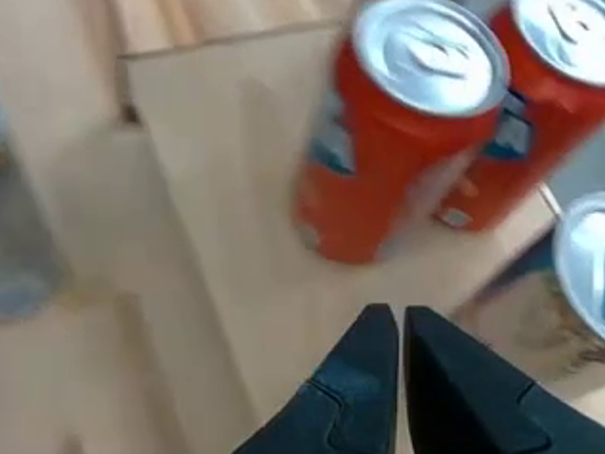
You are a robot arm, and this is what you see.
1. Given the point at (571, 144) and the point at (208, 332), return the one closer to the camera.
point at (571, 144)
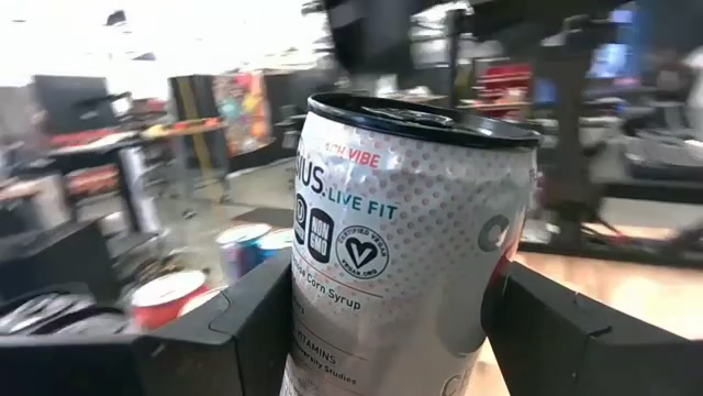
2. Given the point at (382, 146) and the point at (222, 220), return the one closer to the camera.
point at (382, 146)
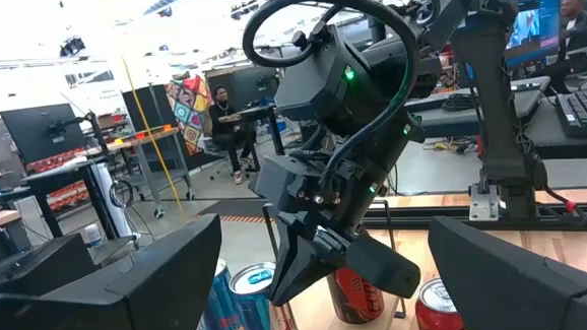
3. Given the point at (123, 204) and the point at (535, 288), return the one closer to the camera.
point at (535, 288)
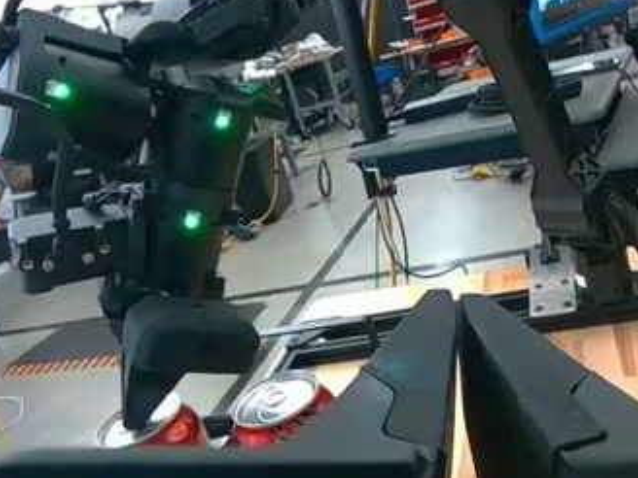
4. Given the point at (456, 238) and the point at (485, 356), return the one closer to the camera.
point at (485, 356)
